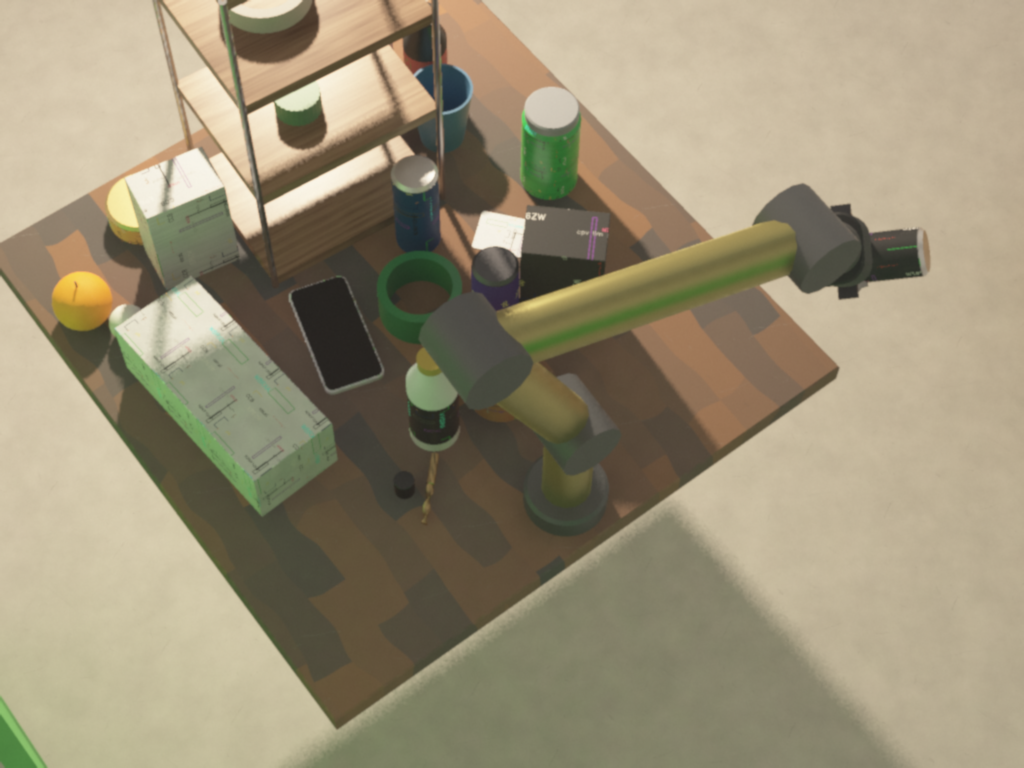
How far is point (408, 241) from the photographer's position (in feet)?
6.973

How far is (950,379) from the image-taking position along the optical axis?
306.6 cm

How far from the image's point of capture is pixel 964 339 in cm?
310.5

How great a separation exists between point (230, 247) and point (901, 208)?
152.1 cm

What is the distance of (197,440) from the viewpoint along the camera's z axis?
2009 mm

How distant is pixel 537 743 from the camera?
2.746 meters

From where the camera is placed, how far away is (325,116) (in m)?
2.036

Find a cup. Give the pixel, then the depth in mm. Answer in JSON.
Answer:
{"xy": [452, 105], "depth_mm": 2228}

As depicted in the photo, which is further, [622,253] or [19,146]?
[19,146]

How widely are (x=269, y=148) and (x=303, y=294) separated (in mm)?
188

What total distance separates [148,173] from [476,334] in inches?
24.70

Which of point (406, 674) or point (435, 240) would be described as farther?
point (435, 240)

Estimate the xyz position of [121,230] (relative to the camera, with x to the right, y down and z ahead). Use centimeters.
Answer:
(-45.7, -18.0, 213.4)

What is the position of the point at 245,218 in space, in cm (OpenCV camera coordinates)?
(-31.5, -19.6, 215.8)

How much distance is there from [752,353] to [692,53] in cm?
144.1

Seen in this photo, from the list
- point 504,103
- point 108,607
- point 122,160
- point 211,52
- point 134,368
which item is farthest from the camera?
point 122,160

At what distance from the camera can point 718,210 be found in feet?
10.604

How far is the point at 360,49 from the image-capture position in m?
1.882
